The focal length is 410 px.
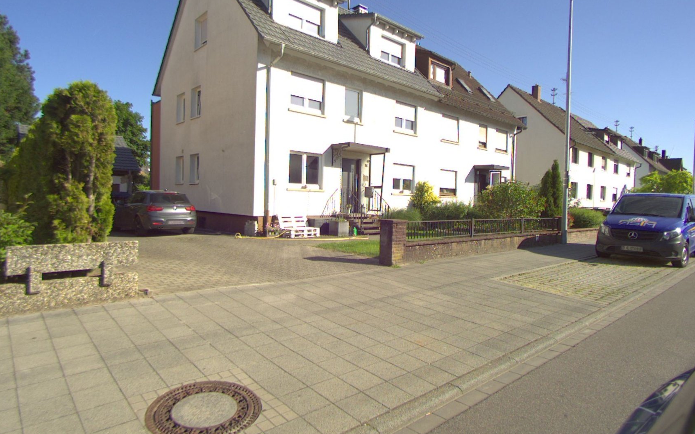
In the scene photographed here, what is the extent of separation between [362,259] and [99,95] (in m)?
5.85

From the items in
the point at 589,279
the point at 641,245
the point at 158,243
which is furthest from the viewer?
the point at 641,245

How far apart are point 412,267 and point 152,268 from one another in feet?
16.3

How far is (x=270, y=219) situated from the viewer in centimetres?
1350

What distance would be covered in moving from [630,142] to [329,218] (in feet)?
180

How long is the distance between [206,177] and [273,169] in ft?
11.9

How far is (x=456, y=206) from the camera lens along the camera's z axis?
17.8 m

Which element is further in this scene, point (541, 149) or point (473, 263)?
point (541, 149)

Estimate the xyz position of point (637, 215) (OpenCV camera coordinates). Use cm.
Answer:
(771, -5, 1133)

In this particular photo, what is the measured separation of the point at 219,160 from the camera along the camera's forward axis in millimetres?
14743

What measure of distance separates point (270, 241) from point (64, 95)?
6.99 meters

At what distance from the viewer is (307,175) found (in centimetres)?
1610

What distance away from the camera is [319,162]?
15.0m

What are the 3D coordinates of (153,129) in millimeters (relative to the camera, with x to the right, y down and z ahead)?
(-10925, -4755, 22180)

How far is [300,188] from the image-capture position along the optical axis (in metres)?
14.3

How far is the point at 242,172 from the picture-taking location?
13.5 meters

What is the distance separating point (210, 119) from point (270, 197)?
442 centimetres

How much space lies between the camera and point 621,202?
1230cm

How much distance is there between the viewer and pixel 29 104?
30.1 meters

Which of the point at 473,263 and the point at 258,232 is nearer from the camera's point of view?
the point at 473,263

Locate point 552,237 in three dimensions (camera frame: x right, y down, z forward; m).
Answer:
(7.05, 0.68, 14.53)

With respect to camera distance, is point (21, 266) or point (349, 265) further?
point (349, 265)

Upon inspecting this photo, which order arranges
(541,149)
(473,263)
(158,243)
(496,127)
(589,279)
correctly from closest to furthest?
1. (589,279)
2. (473,263)
3. (158,243)
4. (496,127)
5. (541,149)
